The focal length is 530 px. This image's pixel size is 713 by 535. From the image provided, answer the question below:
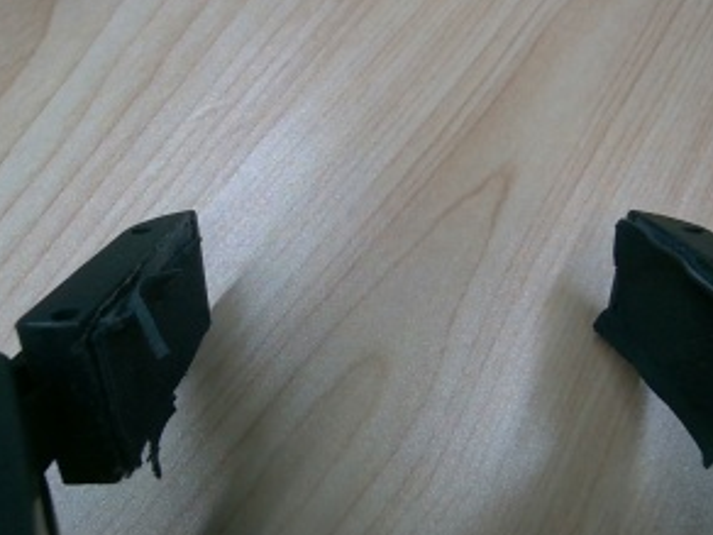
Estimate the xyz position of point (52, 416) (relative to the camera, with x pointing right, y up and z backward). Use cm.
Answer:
(-3.5, -1.7, -6.2)

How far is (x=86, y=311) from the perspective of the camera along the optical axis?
61 millimetres

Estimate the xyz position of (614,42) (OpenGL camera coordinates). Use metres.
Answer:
(0.064, 0.056, -0.128)

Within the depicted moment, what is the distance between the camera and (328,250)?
0.11m

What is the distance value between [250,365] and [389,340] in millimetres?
26

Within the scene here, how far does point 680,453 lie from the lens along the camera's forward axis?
91 mm

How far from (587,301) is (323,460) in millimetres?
58

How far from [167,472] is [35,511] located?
0.05 metres

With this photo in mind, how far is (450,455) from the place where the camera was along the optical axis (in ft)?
0.30

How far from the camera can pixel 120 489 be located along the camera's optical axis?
0.09 metres

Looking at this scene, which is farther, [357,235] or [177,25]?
[177,25]

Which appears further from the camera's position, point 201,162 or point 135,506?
point 201,162

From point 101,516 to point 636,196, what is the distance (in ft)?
0.39

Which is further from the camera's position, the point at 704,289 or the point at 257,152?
the point at 257,152

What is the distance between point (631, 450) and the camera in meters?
0.09

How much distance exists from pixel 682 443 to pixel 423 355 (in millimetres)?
48

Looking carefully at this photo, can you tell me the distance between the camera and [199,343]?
9.6 centimetres

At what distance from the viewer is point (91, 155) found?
0.12 metres

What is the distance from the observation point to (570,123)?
0.12 m

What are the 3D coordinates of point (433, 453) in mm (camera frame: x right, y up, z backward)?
(13, -32, -92)

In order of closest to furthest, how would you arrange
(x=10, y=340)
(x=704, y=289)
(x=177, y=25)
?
(x=704, y=289), (x=10, y=340), (x=177, y=25)

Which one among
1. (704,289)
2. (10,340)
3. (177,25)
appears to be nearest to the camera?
(704,289)

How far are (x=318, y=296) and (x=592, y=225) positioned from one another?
5.8 centimetres
